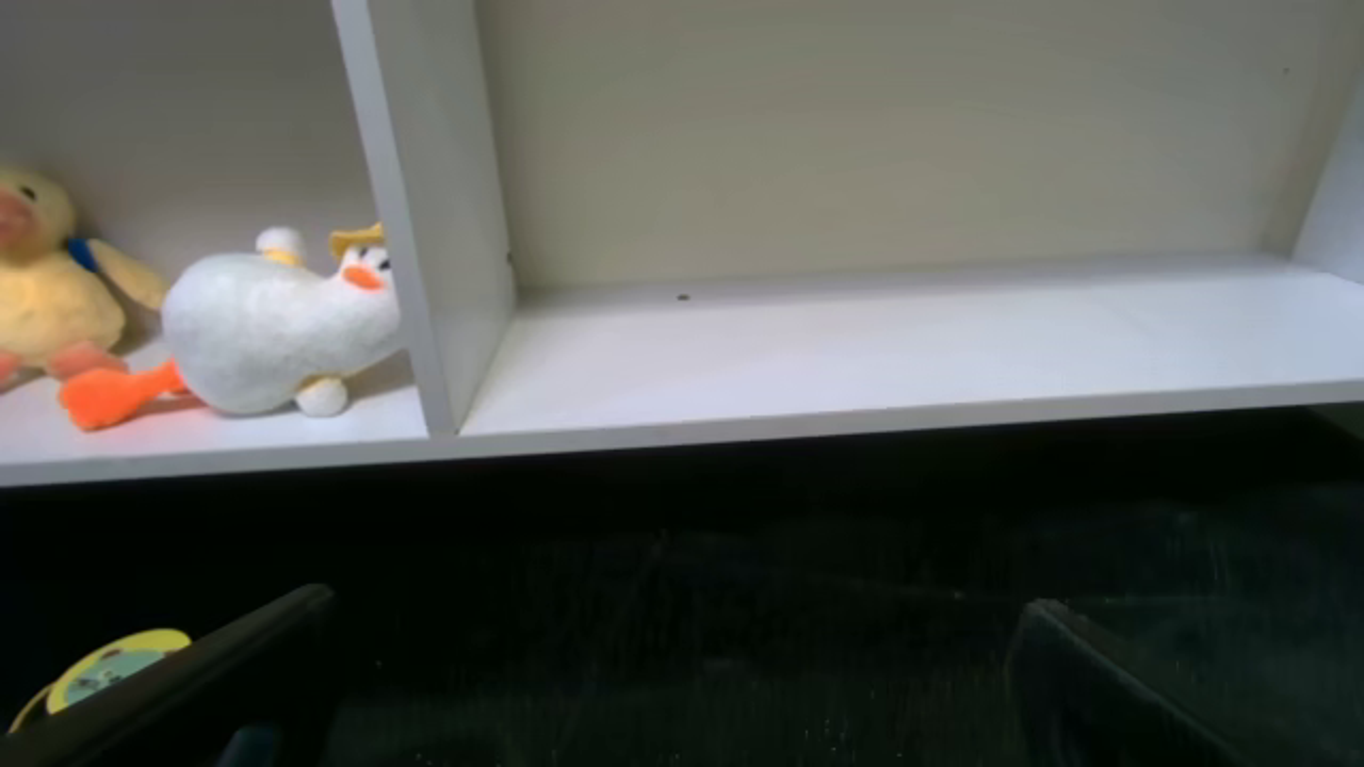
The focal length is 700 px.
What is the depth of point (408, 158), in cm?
27.5
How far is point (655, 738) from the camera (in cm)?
27.5
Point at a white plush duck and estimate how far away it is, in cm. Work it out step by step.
Location: (273, 333)
Opposite edges: (223, 257), (232, 412)
Size in the image = √((232 - 223)² + (412 - 257)²) = 155 px
Actual size ≈ 7.4 cm
Depth = focal length × actual size / size in the image = 700 × 7.4 / 155 = 33.4 cm
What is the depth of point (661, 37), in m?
0.41
